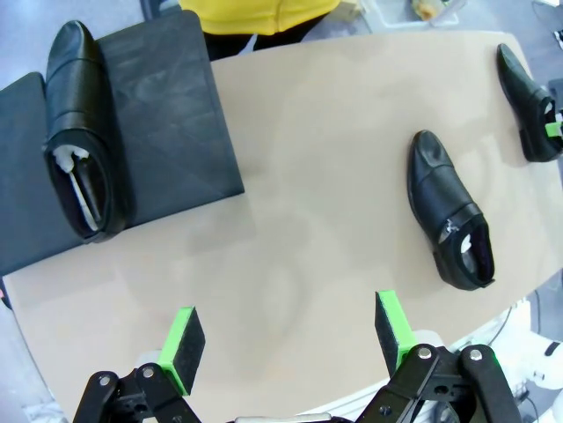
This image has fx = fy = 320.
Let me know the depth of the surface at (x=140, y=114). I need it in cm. about 35 cm
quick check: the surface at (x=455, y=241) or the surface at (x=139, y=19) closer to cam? the surface at (x=455, y=241)
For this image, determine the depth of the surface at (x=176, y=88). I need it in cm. about 35 cm
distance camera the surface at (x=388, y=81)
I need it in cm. about 50 cm
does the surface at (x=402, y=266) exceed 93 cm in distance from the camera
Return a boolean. false
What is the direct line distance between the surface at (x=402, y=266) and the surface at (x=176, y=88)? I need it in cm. about 43 cm
